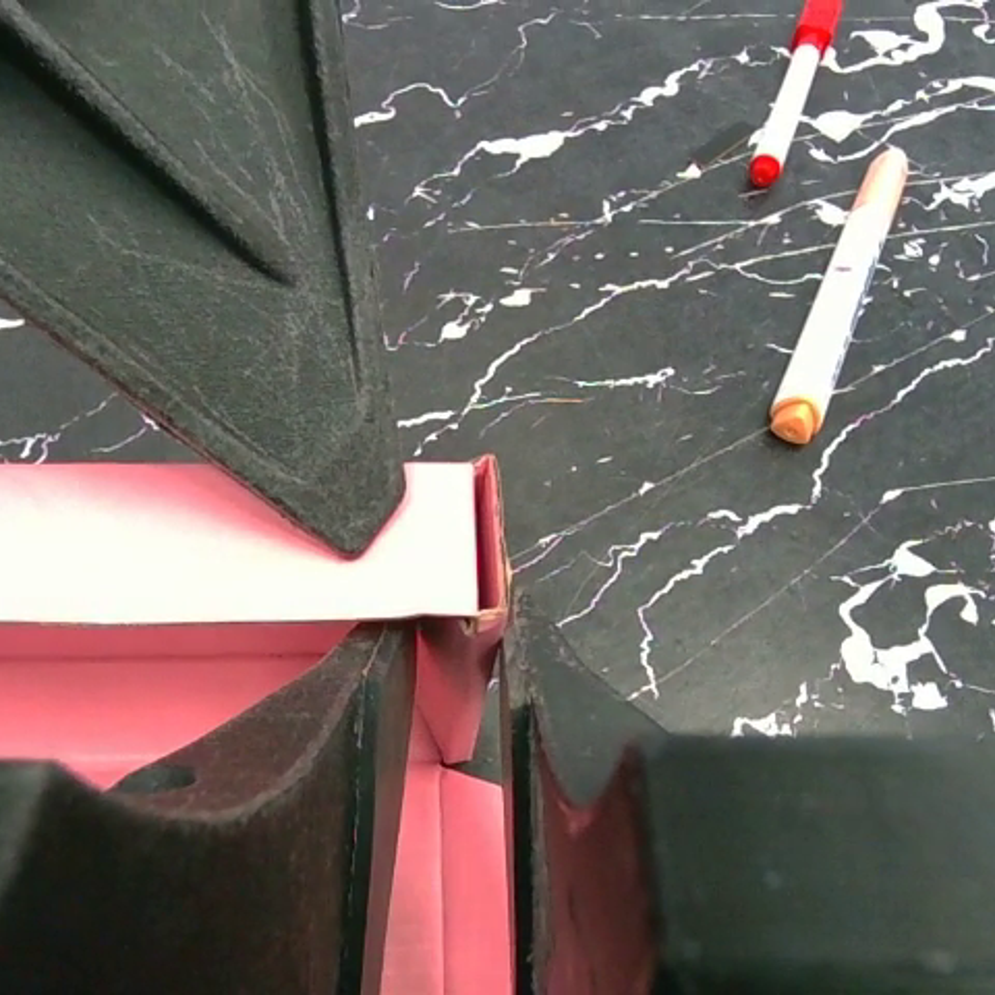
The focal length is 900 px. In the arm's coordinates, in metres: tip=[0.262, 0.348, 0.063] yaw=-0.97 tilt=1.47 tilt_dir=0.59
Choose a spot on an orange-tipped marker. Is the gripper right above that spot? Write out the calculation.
Orange-tipped marker: at (811, 374)
Where the gripper would land: (451, 613)
Offset right in the image: about 0.093 m
Offset up in the image: about 0.089 m
Image right, in the arm's axes = (cos(yaw), sin(yaw)) = (cos(-0.97), sin(-0.97)) = (0.565, -0.825)
Image up, in the arm's axes = (-sin(yaw), cos(yaw)) = (0.825, 0.565)
Move = offset right * image right + offset up * image up = 0.093 * (0.565, -0.825) + 0.089 * (0.825, 0.565) = (0.126, -0.026) m
New position = tip + move = (0.262, 0.348) + (0.126, -0.026) = (0.388, 0.322) m
Distance to move = sqrt(0.126^2 + (-0.026)^2) = 0.129 m
Lined up (within 0.02 m)? 0.129 >= 0.02, so no
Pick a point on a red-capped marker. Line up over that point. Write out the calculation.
Red-capped marker: at (811, 40)
Where the gripper would land: (451, 613)
Offset right in the image: about 0.126 m
Offset up in the image: about 0.246 m
Image right, in the arm's axes = (cos(yaw), sin(yaw)) = (cos(-0.97), sin(-0.97)) = (0.565, -0.825)
Image up, in the arm's axes = (-sin(yaw), cos(yaw)) = (0.825, 0.565)
Move = offset right * image right + offset up * image up = 0.126 * (0.565, -0.825) + 0.246 * (0.825, 0.565) = (0.274, 0.035) m
New position = tip + move = (0.262, 0.348) + (0.274, 0.035) = (0.536, 0.383) m
Distance to move = sqrt(0.274^2 + 0.035^2) = 0.276 m
Lined up before the move (within 0.02 m)? 0.276 >= 0.02, so no
